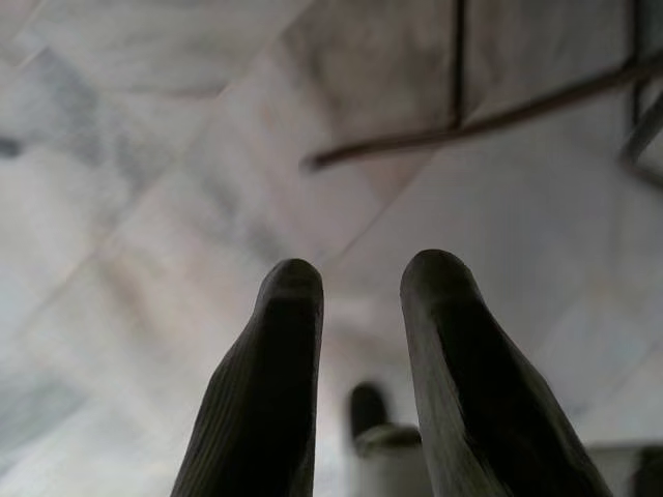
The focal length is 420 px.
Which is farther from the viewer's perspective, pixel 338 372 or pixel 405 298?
pixel 338 372

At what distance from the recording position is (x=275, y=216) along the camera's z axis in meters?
0.652

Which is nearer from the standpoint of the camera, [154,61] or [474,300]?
[474,300]

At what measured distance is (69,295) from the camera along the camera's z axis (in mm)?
624

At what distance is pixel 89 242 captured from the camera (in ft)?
2.072

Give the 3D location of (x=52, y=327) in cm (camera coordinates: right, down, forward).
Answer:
(-41.6, 11.8, 61.9)

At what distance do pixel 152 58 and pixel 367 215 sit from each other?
17.14 inches

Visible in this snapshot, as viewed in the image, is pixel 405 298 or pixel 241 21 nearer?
pixel 405 298

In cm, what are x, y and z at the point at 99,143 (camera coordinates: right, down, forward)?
(-36.1, -15.9, 64.6)

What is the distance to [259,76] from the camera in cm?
68.2

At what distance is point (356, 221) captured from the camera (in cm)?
66.1

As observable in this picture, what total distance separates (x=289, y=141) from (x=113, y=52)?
0.330 meters

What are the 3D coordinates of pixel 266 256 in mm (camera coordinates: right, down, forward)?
(-105, 14, 647)

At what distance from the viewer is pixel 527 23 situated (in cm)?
83.0

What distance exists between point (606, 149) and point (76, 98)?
94.2cm

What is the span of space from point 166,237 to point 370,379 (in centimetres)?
37.6

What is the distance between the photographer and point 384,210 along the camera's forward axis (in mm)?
668

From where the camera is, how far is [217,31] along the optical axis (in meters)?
0.711

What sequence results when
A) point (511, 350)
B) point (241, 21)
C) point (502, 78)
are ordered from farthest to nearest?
point (502, 78), point (241, 21), point (511, 350)

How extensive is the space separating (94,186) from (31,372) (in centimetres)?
28.5

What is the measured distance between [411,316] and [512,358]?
0.027m

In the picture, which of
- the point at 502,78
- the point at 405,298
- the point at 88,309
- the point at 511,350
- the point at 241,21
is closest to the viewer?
the point at 511,350

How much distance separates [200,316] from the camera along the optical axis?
634 mm
